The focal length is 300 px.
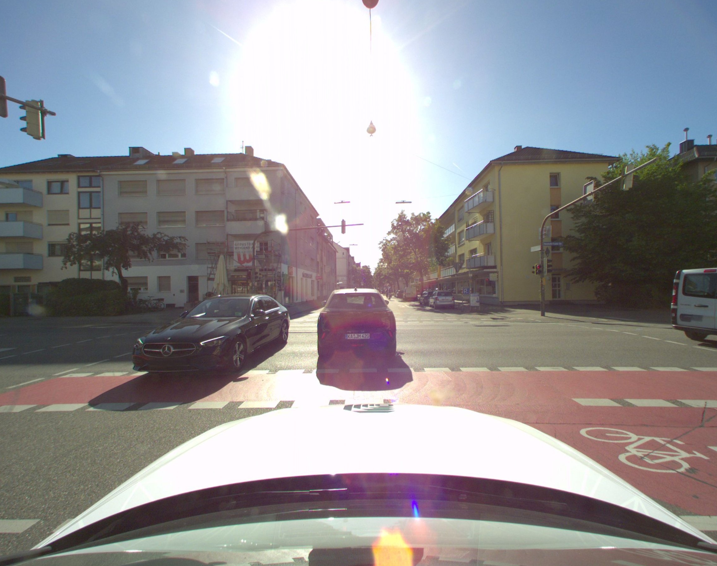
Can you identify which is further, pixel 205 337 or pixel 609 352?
pixel 609 352

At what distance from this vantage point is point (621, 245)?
64.9 feet

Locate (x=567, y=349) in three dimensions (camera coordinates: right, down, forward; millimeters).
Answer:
(4899, 1544, 7029)

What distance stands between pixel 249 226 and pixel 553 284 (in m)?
25.8

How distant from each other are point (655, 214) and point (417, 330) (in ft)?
60.8

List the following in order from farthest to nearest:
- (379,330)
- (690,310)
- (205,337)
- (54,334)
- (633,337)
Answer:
(54,334), (633,337), (690,310), (379,330), (205,337)

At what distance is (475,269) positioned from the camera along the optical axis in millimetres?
31359

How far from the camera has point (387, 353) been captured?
261 inches

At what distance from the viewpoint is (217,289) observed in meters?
22.2

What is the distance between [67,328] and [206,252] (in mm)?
10630

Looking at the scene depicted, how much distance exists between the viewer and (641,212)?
18.7m

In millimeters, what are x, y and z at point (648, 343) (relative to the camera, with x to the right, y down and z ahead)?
(7475, 1539, 7711)

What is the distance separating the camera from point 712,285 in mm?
7306

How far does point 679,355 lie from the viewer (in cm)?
634

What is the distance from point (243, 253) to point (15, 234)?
65.3 ft

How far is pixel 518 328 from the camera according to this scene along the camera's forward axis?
35.0ft

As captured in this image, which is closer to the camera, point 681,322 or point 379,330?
point 379,330

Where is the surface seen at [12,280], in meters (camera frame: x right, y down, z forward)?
(-30.86, -0.22, 27.74)

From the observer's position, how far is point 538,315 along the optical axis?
16826mm

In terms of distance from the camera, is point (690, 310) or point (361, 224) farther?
point (361, 224)

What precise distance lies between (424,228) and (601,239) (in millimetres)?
16103

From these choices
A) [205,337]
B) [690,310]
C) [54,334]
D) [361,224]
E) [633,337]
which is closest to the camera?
[205,337]

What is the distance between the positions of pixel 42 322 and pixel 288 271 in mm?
16067
